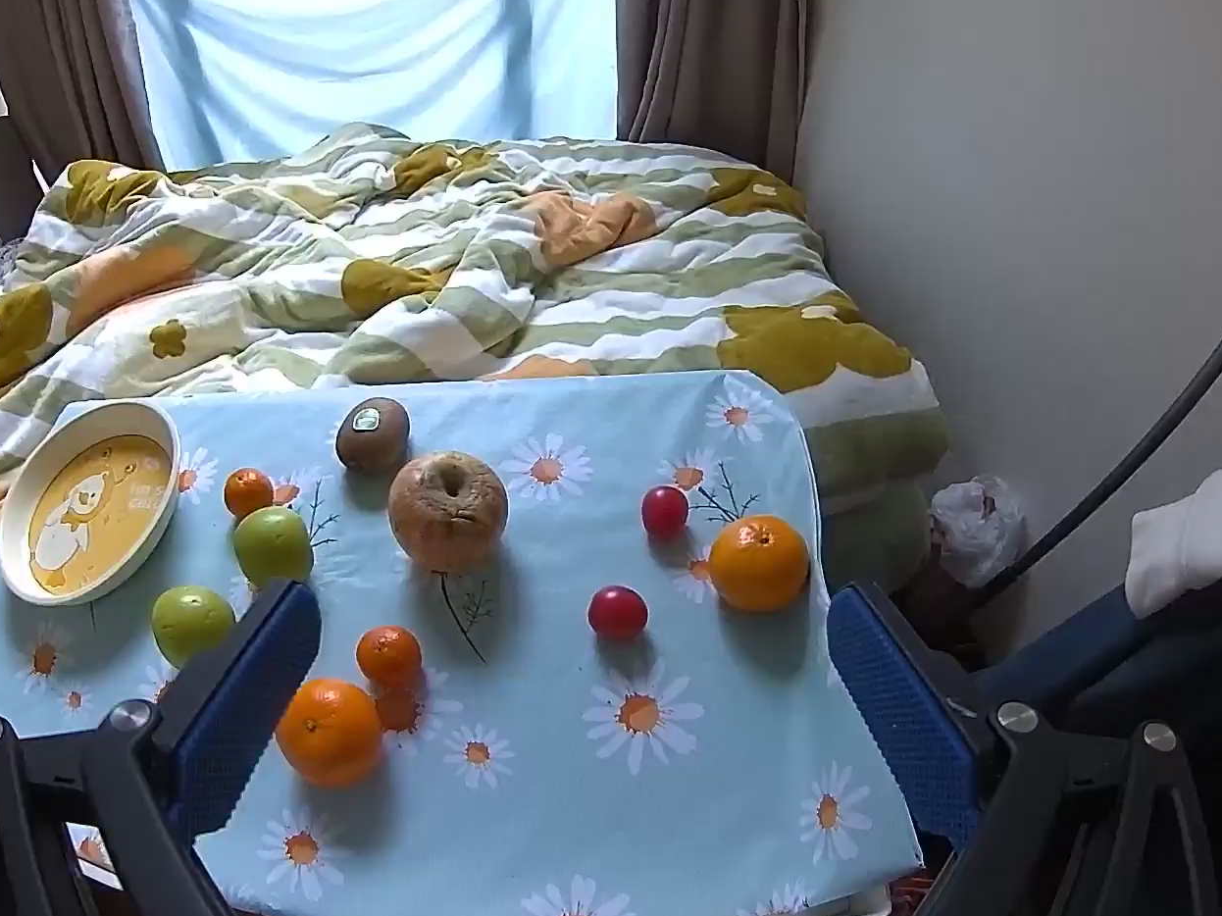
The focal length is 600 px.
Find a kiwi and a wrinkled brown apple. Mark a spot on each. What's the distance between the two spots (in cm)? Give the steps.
Kiwi: pixel (370, 442), depth ~ 39.8 cm
Wrinkled brown apple: pixel (446, 500), depth ~ 33.3 cm
Gap across the image ~ 7.4 cm
Depth gap = 39.8 - 33.3 = 6.5 cm
Straight-line distance = sqrt(gap across the image**2 + depth gap**2) = sqrt(7.4**2 + 6.5**2) = 9.8 cm
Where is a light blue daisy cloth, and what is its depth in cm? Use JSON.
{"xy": [691, 784], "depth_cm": 27.2}
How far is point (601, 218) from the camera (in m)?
0.976
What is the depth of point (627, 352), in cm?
73.4
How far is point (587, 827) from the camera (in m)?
0.257
